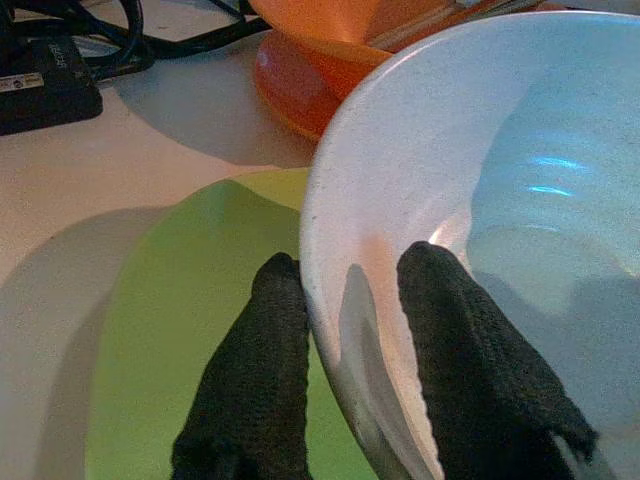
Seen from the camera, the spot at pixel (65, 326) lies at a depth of 14.8 cm.
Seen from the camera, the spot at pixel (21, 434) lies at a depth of 12.5 cm.
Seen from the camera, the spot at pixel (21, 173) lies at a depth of 20.0 cm.
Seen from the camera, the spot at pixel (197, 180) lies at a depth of 20.4 cm.
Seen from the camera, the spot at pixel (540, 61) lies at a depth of 13.2 cm.
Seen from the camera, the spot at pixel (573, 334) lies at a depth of 13.2 cm.
